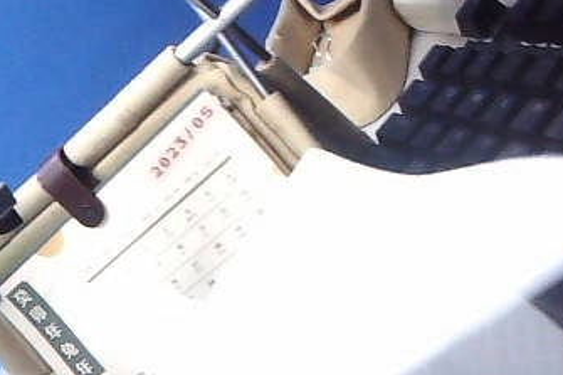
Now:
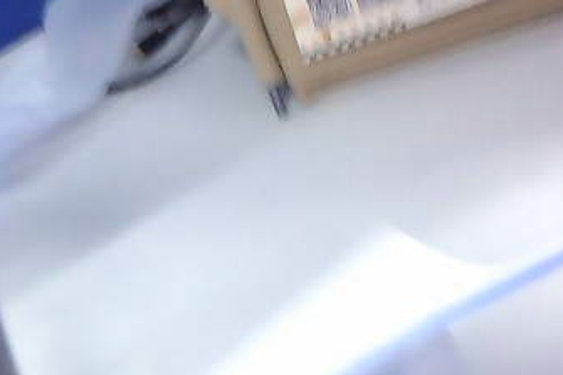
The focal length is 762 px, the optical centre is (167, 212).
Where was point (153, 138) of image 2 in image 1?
out of view
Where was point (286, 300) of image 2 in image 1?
out of view
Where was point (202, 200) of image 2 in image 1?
out of view
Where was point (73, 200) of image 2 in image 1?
out of view
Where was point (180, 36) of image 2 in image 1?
out of view
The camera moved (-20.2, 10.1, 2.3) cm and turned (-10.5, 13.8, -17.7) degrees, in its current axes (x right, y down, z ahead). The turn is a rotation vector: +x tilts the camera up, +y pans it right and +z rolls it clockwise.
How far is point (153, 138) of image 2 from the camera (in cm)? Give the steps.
Match in image 1: out of view, so can't triangulate
Estimated depth ≈ 40.9 cm
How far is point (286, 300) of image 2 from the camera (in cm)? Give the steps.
Match in image 1: out of view, so can't triangulate
Estimated depth ≈ 29.4 cm
